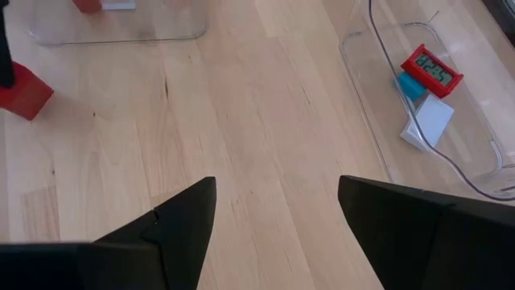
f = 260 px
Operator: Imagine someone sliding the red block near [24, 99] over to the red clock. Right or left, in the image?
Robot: right
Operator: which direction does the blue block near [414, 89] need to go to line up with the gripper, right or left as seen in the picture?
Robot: left
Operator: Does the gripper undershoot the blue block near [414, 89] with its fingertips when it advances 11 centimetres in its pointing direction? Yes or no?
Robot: yes
